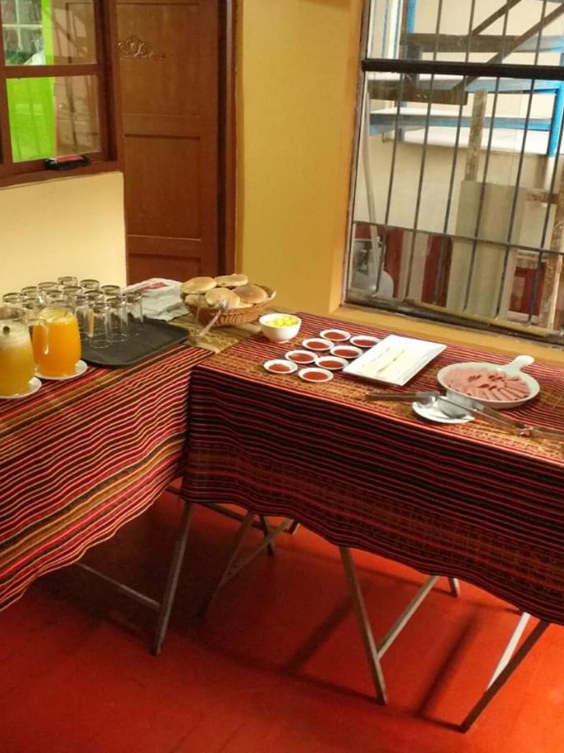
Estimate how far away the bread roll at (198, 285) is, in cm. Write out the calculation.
Opposite edges: (181, 287), (217, 283)
Actual span ≈ 11.2 cm
Span in the image = √((217 − 181)² + (287 − 283)²) = 36 px
Focal length ≈ 770 px
Depth = focal length × actual span ÷ span in the image = 770 × 11.2 ÷ 36 = 239.6 cm
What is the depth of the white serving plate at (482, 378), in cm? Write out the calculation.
Opposite edges: (443, 389), (535, 379)
Actual span ≈ 23.7 cm
Span in the image = √((535 − 443)² + (389 − 379)²) = 93 px
Depth = focal length × actual span ÷ span in the image = 770 × 23.7 ÷ 93 = 196.2 cm
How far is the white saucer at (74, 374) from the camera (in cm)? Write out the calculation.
Opposite edges: (37, 377), (88, 365)
Actual span ≈ 13.9 cm
Span in the image = √((88 − 37)² + (377 − 365)²) = 52 px
Depth = focal length × actual span ÷ span in the image = 770 × 13.9 ÷ 52 = 205.8 cm
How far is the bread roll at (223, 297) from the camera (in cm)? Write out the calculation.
Opposite edges: (204, 296), (241, 301)
Actual span ≈ 11.1 cm
Span in the image = √((241 − 204)² + (301 − 296)²) = 37 px
Depth = focal length × actual span ÷ span in the image = 770 × 11.1 ÷ 37 = 231.0 cm
